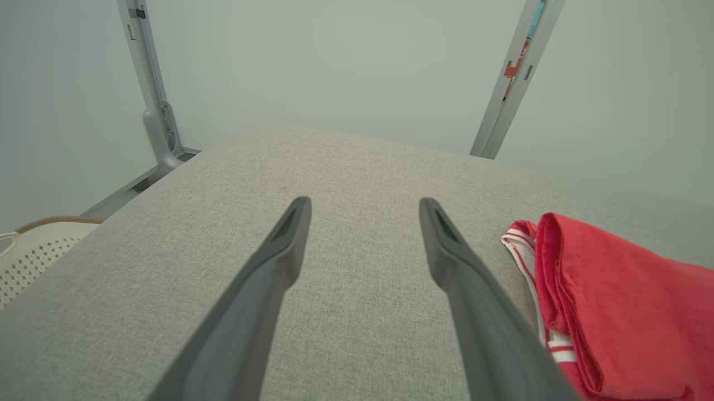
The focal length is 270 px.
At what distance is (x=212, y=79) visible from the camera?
812mm

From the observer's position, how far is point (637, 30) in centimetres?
56.6

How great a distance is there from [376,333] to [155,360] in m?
0.152

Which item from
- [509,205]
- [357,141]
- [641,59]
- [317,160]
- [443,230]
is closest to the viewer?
[443,230]

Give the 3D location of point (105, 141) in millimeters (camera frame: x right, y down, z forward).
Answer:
(-631, -123, 651)

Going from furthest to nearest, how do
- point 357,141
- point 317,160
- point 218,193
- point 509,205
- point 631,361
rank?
point 357,141 > point 317,160 > point 509,205 > point 218,193 > point 631,361

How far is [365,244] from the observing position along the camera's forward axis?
26.6cm

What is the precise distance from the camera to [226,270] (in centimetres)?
23.0

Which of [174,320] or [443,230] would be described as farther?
[174,320]

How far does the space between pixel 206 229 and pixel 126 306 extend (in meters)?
0.088

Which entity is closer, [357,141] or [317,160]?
[317,160]

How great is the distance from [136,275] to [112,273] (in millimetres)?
23

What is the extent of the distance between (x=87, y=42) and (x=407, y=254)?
820mm

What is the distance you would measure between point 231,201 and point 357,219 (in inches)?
5.63

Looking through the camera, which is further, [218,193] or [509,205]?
[509,205]

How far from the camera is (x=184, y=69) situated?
0.809 meters

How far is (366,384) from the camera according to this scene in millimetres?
177

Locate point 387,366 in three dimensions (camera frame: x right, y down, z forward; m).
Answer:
(0.021, 0.123, 0.186)

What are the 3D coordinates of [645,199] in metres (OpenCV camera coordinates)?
(0.468, 0.014, 0.419)

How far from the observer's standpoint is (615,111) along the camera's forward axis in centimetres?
65.9

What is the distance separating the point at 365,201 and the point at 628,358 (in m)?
0.249

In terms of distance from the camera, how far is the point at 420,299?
0.226 meters

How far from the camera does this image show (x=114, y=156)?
682mm
